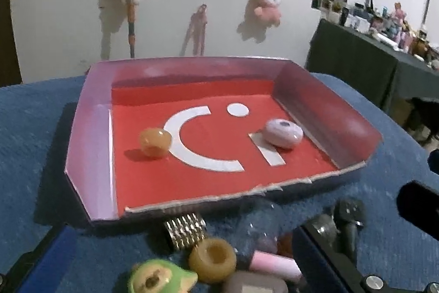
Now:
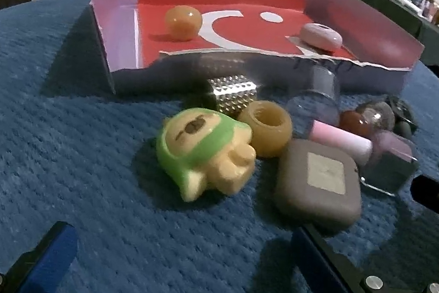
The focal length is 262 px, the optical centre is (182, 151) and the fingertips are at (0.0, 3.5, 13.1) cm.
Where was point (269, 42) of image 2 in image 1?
[231, 147]
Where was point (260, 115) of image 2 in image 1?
[209, 252]
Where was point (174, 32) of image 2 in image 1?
[146, 150]
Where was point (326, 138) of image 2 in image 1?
[263, 267]
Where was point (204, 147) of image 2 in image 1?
out of view
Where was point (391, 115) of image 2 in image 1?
[333, 227]
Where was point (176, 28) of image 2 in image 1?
[148, 148]
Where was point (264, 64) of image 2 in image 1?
[214, 204]
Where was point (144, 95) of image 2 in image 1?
[118, 228]
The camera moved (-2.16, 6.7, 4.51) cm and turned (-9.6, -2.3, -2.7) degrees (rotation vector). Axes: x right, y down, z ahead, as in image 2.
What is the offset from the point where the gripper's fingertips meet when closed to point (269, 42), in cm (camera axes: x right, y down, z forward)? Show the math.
Same point in image 1: (231, 147)
Lens distortion: too large to triangulate
Depth ~ 25.9 cm
Right of the camera ~ 9.5 cm
Down from the camera ~ -11.9 cm
From the fingertips = (right, down, depth) - fingertips = (9.5, -11.9, 25.9) - (0.0, 3.5, 13.1) = (9.5, -15.4, 12.8) cm
Between the fingers? no
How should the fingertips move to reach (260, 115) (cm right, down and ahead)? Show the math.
Same point in image 1: (209, 252)
Lens distortion: too large to triangulate
Depth ~ 15.3 cm
Right of the camera ~ 4.8 cm
Down from the camera ~ -2.2 cm
From the fingertips = (right, down, depth) - fingertips = (4.8, -2.2, 15.3) - (0.0, 3.5, 13.1) = (4.8, -5.7, 2.2) cm
Between the fingers? no
